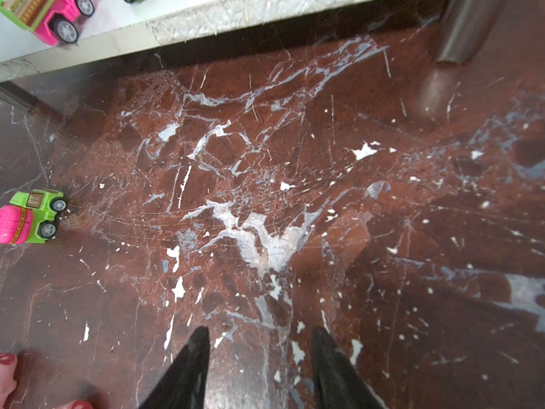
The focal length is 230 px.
1. camera to point (235, 197) distance pls
Use centimeters.
15.7cm
2. camera to point (484, 104) distance pls
Use centimeters.
13.1cm
3. camera to point (67, 216) distance pls
Use centimeters.
20.3cm
4. camera to point (197, 252) distance pls
Use centimeters.
15.3cm
5. camera to point (92, 134) distance pls
Use centimeters.
22.7cm
